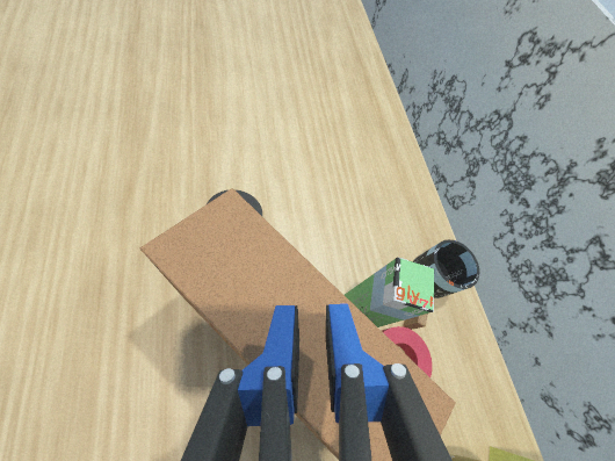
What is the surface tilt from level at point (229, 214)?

0°.

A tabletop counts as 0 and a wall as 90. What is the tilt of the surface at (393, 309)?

90°.

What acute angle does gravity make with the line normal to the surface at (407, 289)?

0°.

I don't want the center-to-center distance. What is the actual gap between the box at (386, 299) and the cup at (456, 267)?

69 millimetres.

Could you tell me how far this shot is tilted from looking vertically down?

30°.

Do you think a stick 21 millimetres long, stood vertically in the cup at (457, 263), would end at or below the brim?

Yes.

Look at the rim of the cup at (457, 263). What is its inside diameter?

51 millimetres.

